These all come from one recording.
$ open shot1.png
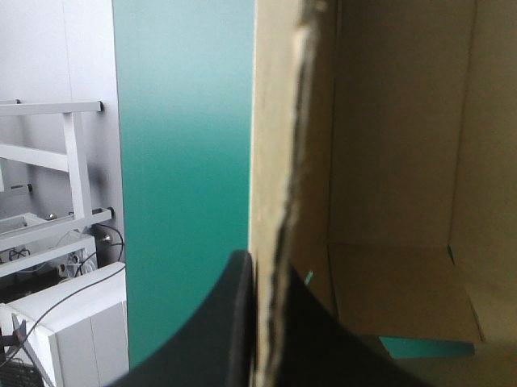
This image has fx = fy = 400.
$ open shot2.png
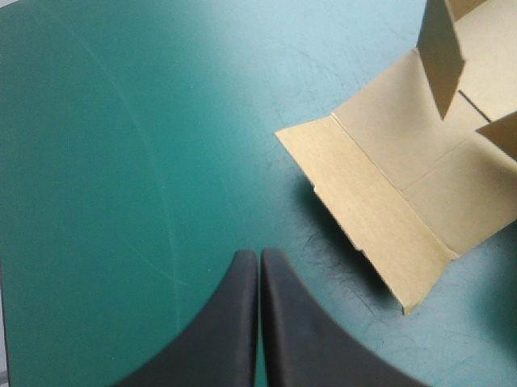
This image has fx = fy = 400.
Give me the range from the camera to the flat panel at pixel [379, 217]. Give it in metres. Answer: around 0.34 metres
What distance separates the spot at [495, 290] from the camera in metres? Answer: around 0.36 metres
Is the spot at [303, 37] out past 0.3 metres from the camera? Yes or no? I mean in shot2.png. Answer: yes
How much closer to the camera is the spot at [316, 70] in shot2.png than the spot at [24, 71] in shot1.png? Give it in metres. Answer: 2.15 metres
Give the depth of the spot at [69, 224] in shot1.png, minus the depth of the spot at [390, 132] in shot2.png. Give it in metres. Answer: 1.72 metres
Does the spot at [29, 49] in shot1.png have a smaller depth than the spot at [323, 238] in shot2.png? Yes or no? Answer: no
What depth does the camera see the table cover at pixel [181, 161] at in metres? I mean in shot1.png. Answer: around 0.52 metres
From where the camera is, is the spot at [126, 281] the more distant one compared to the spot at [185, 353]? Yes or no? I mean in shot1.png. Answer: yes
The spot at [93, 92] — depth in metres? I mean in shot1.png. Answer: around 2.21 metres
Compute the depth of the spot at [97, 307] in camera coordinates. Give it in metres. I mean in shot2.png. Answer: around 0.42 metres
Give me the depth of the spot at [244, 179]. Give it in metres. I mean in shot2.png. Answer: around 0.44 metres
